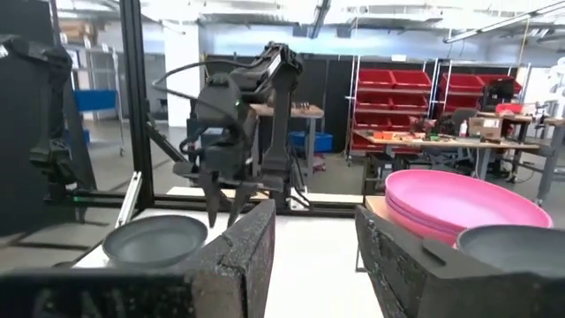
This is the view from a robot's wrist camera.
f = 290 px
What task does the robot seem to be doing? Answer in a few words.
Sorting or stacking dishes
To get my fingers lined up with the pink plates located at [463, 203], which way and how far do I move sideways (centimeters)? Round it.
27 to the right
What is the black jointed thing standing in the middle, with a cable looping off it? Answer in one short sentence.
It is a robot arm.
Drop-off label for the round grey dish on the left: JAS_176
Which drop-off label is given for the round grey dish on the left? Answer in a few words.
JAS_176
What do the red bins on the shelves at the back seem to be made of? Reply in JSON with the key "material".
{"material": "plastic"}
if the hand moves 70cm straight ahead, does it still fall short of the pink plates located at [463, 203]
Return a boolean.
false
